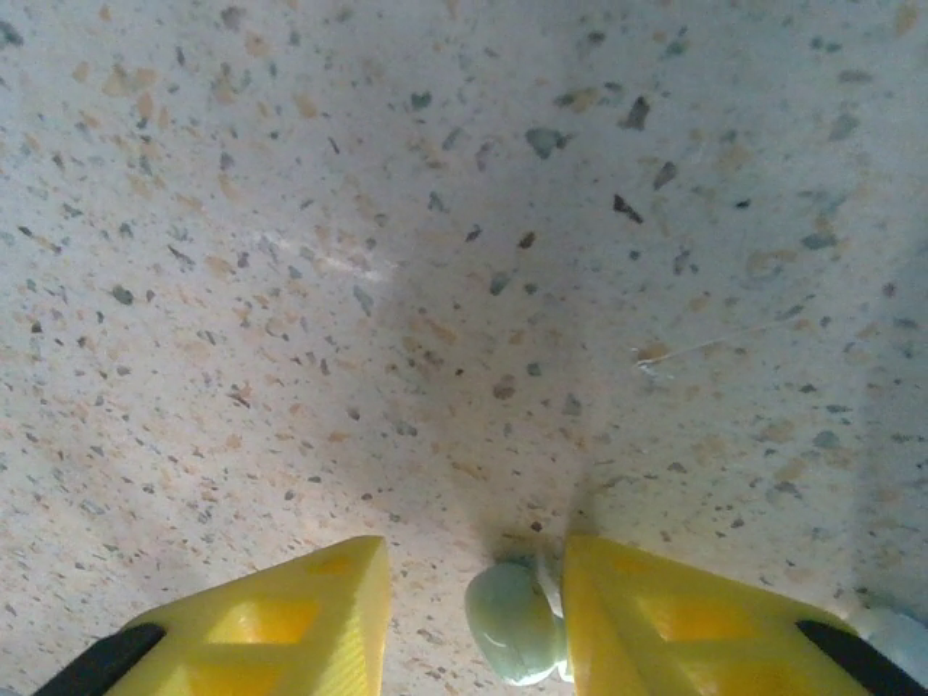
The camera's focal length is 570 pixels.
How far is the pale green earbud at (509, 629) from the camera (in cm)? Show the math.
Physical size ≈ 1.4 cm
Endpoints: (479, 648), (548, 606)
Size in the image = √((548 − 479)² + (648 − 606)²) = 81 px
Depth = focal length × physical size ÷ size in the image = 570 × 1.4 ÷ 81 = 9.9 cm
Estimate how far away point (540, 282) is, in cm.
7.1
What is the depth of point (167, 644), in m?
0.060
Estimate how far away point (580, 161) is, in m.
0.063
